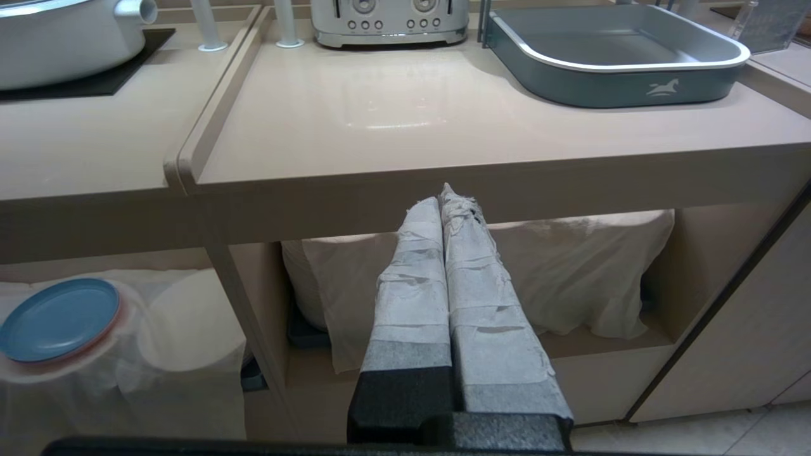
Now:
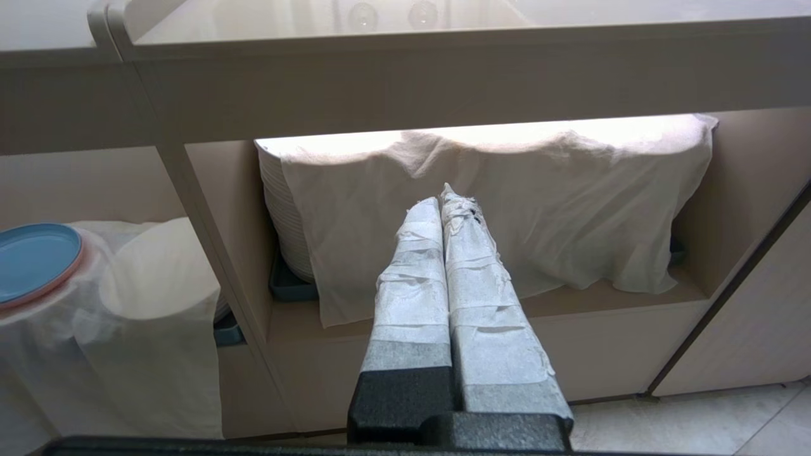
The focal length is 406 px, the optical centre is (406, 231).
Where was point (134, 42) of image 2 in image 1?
[197, 182]
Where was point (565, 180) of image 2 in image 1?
[546, 247]
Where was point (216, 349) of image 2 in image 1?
[242, 394]
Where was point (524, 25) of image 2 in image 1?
[506, 159]
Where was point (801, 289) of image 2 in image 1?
[755, 333]
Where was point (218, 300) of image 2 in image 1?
[245, 351]
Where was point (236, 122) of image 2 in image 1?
[273, 231]
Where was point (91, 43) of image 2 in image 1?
[165, 184]
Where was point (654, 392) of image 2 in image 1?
[631, 419]
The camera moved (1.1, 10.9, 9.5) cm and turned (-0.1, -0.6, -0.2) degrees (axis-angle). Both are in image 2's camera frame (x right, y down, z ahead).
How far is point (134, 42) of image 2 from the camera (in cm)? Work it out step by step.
In image 1: (197, 182)
Lens distortion: small
With the camera's turn undone = (197, 182) rotated by (0.1, 0.6, 0.2) degrees = (202, 181)
Disparity in y = 181 - 42 = 139 px
Pixels from centre = 181 - 231 = -50 px
Depth = (focal length * move down - pixels from centre * move ahead) / disparity = (406 * 10.9 - (-50) * 9.5) / 139 = (4425.4 - (-475)) / 139 = 4900.4 / 139 = 35.3 cm
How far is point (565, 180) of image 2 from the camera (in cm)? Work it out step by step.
In image 1: (546, 247)
Lens distortion: small
With the camera's turn undone = (546, 247) rotated by (0.1, 0.6, 0.2) degrees = (551, 247)
Disparity in y = 247 - 180 = 67 px
Pixels from centre = 247 - 231 = 16 px
Depth = (focal length * move down - pixels from centre * move ahead) / disparity = (406 * 10.9 - 16 * 9.5) / 67 = (4425.4 - 152) / 67 = 4273.4 / 67 = 63.8 cm
